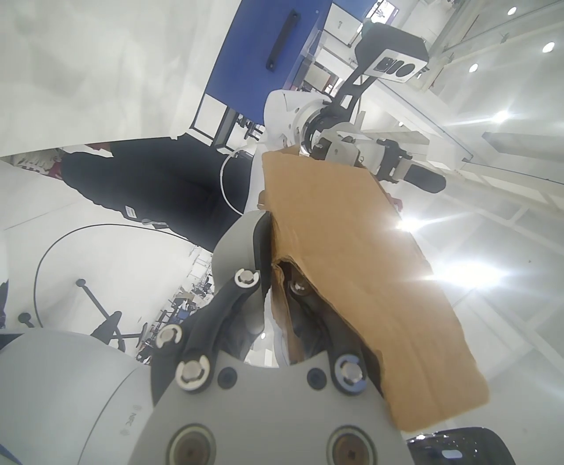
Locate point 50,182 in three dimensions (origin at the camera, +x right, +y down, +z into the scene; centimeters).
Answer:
(-113.0, -25.5, 98.8)

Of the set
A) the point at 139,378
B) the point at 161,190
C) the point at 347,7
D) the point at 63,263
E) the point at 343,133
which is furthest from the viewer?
the point at 347,7

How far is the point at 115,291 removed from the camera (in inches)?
86.48

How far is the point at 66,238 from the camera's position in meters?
1.261

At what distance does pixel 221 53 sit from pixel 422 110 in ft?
19.806

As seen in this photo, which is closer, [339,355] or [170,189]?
[339,355]

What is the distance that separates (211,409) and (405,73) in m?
0.298

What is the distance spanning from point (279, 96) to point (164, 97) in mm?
209

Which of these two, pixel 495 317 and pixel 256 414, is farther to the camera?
pixel 495 317

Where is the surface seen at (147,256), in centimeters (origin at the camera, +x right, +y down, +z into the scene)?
(-161.8, 30.5, 265.9)

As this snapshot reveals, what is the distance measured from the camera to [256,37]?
1.621 feet

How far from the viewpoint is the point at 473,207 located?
15.645 ft

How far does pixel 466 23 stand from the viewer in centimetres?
379.9

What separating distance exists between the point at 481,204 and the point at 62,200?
699.6cm

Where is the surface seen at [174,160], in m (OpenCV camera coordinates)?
(-0.346, -0.254, 0.728)

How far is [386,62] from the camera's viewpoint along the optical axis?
189 mm

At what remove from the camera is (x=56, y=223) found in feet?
3.715

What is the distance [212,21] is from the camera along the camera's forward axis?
365mm

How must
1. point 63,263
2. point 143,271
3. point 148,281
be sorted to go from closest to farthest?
point 63,263, point 143,271, point 148,281

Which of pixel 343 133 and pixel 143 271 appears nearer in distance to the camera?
pixel 343 133

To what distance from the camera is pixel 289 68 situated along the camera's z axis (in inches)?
21.33

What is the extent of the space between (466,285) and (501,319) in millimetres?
1119

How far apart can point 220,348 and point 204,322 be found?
0.034 ft
